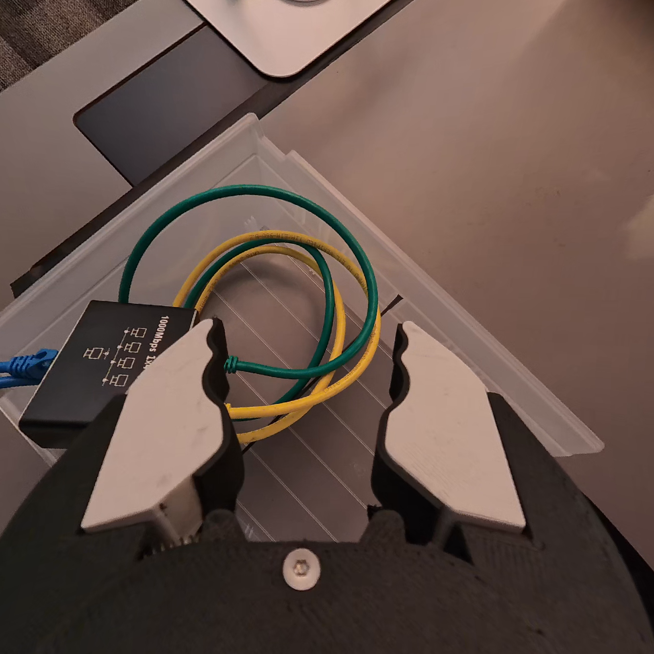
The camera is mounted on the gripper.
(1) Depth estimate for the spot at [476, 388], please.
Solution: 9.2 cm
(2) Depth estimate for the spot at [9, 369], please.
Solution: 16.0 cm
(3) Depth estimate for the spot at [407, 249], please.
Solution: 30.6 cm
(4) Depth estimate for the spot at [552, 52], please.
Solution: 36.2 cm
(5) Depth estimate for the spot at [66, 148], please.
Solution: 29.6 cm
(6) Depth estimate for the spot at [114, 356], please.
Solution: 16.4 cm
